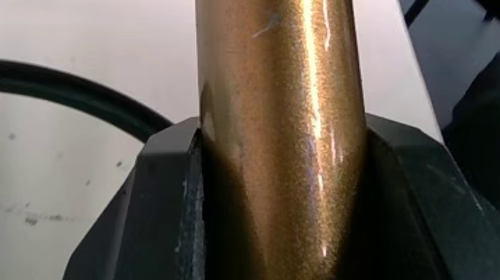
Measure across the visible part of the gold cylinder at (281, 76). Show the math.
Physical span ≈ 2.3 cm
Opposite edges: (199, 80), (358, 74)
Span in pixels = √((358 − 199)² + (80 − 74)²) = 159 px
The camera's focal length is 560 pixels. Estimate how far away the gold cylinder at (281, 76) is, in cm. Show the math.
Distance from the camera = focal length × physical span / span in pixels = 560 × 2.3 / 159 = 8.1 cm
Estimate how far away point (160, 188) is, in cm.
6.9
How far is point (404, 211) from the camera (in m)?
0.06
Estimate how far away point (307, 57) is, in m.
0.08
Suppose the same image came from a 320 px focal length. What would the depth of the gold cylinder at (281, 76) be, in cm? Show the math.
Distance from the camera = focal length × physical span / span in pixels = 320 × 2.3 / 159 = 4.6 cm
